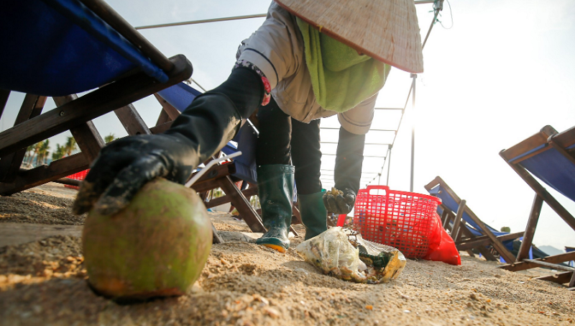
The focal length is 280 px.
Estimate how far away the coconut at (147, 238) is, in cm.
55.2
